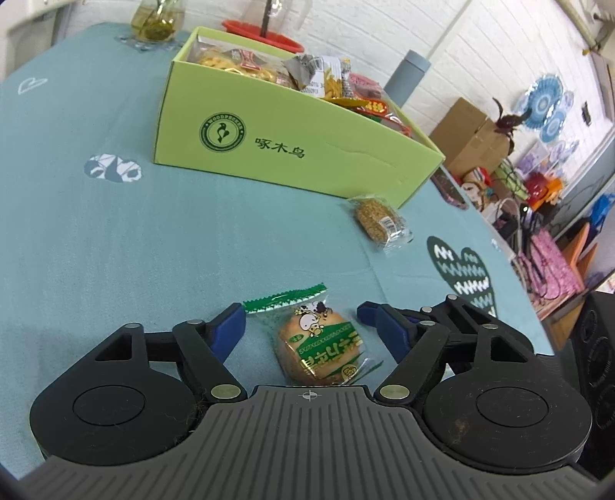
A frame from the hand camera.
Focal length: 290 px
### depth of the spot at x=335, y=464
41 mm

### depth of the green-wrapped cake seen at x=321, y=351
141 mm

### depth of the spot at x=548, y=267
1072 mm

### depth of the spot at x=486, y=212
754 mm

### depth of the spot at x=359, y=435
48 mm

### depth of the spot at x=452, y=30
601 mm

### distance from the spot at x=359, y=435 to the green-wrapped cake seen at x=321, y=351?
95 mm

